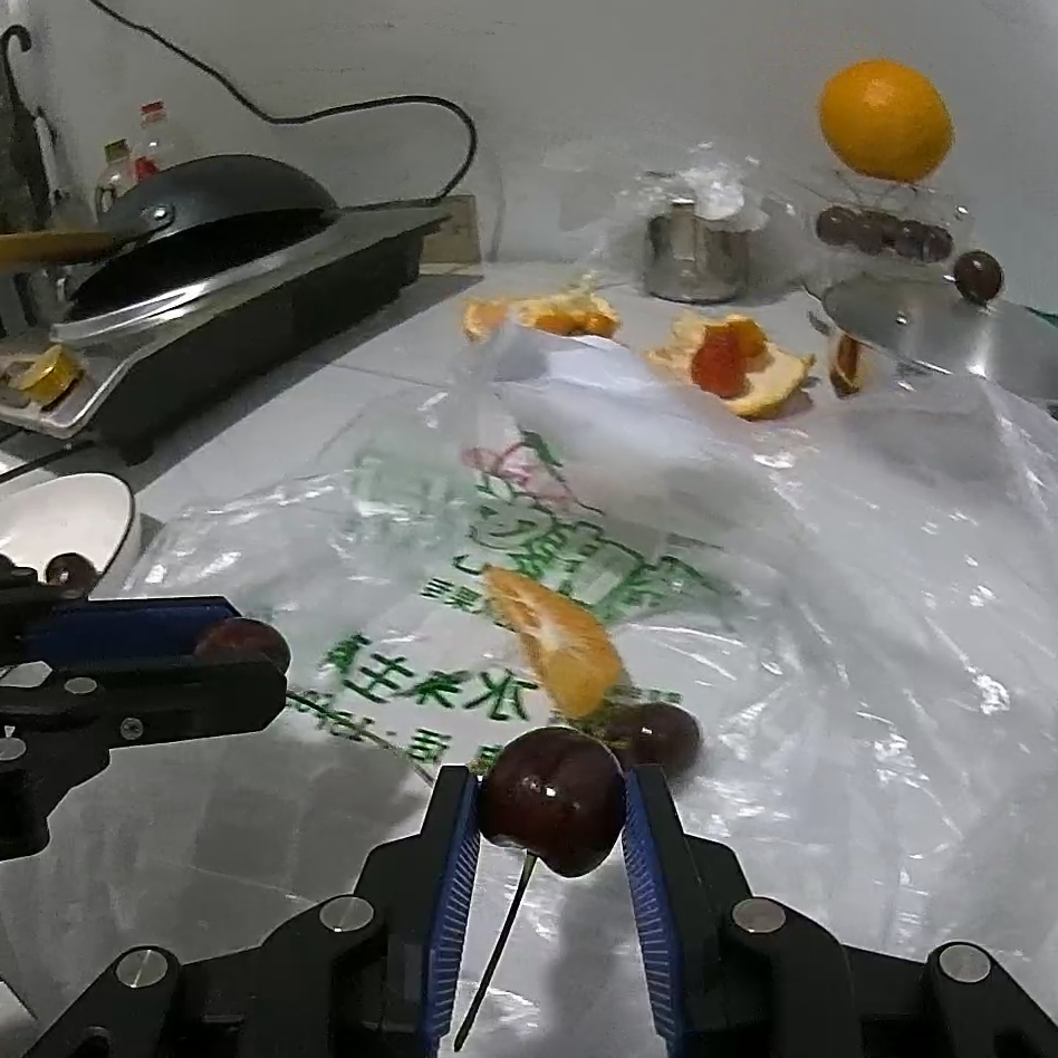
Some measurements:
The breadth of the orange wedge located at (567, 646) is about 2.5 centimetres.
